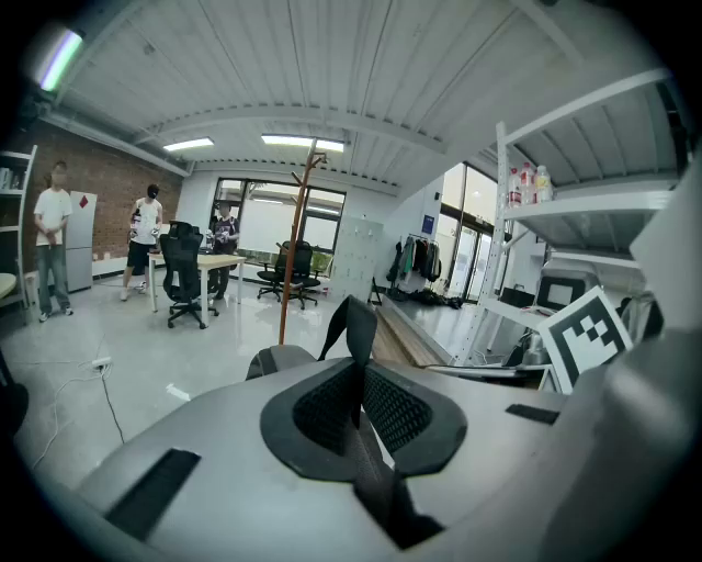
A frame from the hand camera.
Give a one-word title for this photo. Workspace
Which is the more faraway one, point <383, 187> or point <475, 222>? Point <475, 222>
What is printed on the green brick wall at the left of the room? The brick wall is reddish-brown, not green
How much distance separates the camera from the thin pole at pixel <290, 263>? About 0.90 m
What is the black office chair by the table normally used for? Sitting on
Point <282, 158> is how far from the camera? About 2.97 m
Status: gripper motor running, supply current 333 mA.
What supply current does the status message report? The reported supply current is 333 mA.
